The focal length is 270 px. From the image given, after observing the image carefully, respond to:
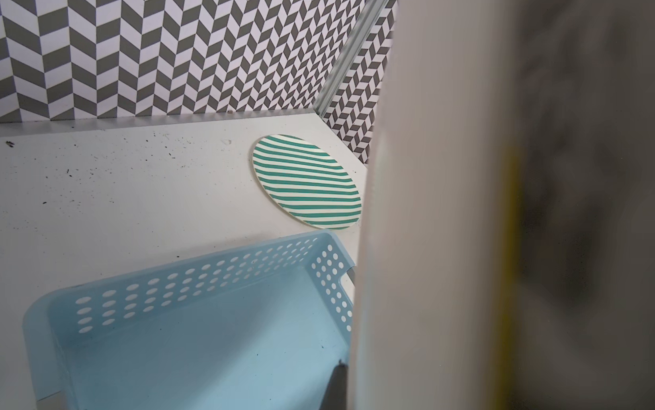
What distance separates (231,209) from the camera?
0.45 meters

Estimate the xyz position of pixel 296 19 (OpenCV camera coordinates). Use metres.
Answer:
(-0.058, -0.339, 0.543)

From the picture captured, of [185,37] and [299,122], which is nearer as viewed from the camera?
[185,37]

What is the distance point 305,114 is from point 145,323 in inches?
24.89

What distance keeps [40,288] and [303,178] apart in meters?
0.42

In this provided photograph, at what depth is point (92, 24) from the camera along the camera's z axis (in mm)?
338

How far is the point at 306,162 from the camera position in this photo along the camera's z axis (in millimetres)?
639

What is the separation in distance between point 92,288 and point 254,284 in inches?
7.21

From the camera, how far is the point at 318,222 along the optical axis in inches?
21.01

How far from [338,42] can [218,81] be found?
13.11 inches

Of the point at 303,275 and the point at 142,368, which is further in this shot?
the point at 303,275

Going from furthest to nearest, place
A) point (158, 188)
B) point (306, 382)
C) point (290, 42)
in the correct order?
point (290, 42), point (158, 188), point (306, 382)

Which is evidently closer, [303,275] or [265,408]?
[265,408]

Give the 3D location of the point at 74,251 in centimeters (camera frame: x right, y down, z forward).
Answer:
(-26.9, 4.7, 29.9)

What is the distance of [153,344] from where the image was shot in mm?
277

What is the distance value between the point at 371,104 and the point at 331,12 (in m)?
0.23

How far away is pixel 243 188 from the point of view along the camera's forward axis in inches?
19.28

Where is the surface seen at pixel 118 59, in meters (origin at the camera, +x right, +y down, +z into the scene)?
(-0.278, -0.181, 0.381)

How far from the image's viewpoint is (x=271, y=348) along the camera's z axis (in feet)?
1.09

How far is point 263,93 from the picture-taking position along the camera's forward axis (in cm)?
62.0

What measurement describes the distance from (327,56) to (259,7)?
25.4cm

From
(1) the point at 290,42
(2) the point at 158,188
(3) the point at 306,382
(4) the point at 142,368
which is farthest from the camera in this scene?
(1) the point at 290,42

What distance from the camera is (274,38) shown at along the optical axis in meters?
0.54
